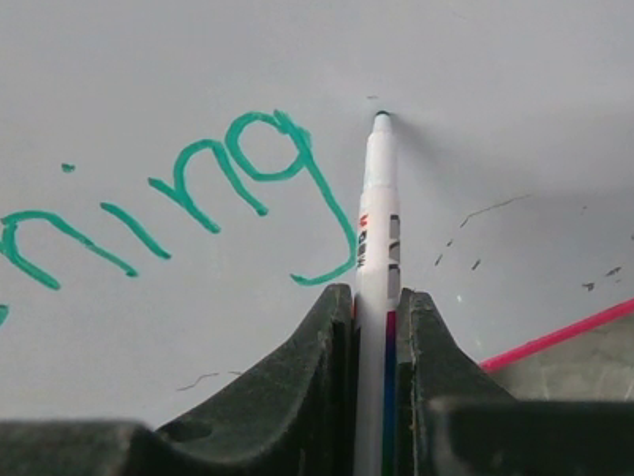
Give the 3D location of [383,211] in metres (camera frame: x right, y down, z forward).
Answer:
(0.016, -0.006, 0.157)

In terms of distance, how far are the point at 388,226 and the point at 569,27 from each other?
0.07m

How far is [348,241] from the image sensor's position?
199 millimetres

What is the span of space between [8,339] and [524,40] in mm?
174

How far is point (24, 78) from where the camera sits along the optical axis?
16.6 centimetres

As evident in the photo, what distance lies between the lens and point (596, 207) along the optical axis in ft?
0.63

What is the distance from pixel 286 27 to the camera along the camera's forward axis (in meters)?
0.16

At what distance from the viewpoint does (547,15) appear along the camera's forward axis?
15.5 centimetres

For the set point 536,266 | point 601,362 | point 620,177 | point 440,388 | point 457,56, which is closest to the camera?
point 440,388

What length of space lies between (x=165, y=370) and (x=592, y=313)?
143 millimetres

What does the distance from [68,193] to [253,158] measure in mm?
49

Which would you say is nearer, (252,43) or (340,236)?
(252,43)

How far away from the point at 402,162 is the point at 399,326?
0.07 metres

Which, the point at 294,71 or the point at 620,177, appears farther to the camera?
the point at 620,177

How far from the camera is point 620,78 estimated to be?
0.17 m

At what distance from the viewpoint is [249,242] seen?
0.652ft

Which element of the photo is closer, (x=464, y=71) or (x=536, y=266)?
(x=464, y=71)

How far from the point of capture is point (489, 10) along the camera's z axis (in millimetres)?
154

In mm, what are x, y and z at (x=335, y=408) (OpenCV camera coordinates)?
(3, 28, 112)

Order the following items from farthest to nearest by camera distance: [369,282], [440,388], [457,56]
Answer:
[457,56] > [369,282] > [440,388]

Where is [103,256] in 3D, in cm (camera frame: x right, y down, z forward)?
(-5.9, 0.5, 20.1)

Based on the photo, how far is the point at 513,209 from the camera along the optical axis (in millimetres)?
192
